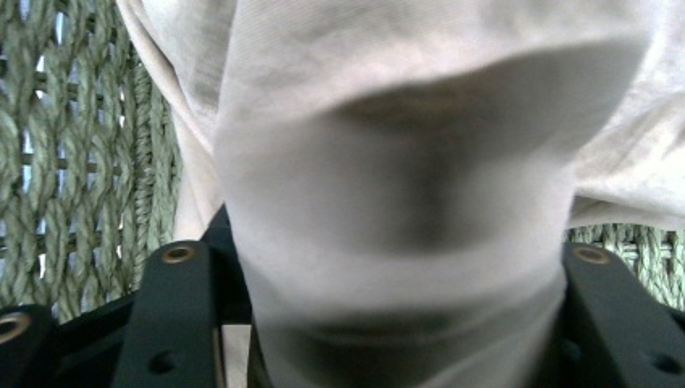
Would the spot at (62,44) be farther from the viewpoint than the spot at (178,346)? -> Yes
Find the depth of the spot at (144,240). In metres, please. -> 0.127 m
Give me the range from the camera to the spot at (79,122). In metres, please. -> 0.102 m
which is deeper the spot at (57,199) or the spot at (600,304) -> The spot at (57,199)
